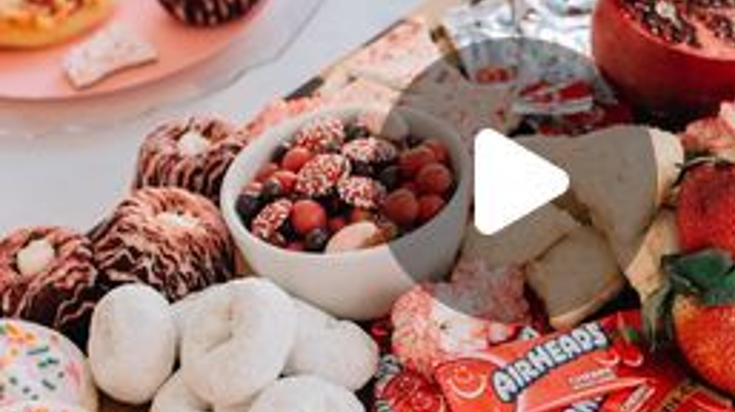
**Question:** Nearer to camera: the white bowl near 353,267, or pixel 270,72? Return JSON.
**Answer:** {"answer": "white bowl near 353,267"}

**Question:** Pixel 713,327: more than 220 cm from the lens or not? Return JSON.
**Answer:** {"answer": false}

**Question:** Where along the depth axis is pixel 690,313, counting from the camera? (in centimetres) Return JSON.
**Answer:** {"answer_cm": 94.5}

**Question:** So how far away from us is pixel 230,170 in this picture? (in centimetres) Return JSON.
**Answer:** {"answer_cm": 102.4}

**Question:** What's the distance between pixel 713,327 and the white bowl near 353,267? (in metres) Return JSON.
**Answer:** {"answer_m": 0.154}

